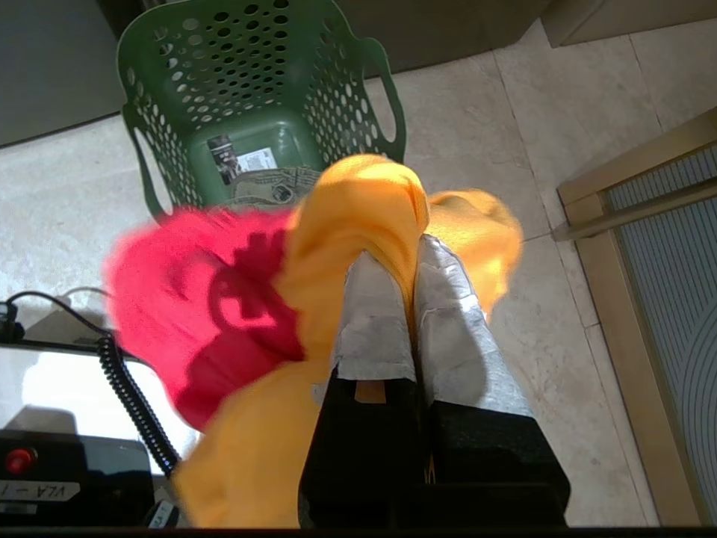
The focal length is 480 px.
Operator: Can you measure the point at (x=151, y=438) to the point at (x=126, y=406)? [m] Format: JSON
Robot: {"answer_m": 0.047}
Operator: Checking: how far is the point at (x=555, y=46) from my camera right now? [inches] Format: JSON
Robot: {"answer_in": 39.6}
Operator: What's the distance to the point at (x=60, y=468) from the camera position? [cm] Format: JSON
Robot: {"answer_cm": 56.1}
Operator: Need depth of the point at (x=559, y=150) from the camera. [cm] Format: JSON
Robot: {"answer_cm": 98.2}
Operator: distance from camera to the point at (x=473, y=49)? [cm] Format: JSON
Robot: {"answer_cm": 94.0}
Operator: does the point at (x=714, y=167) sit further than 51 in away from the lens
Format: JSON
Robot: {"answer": false}
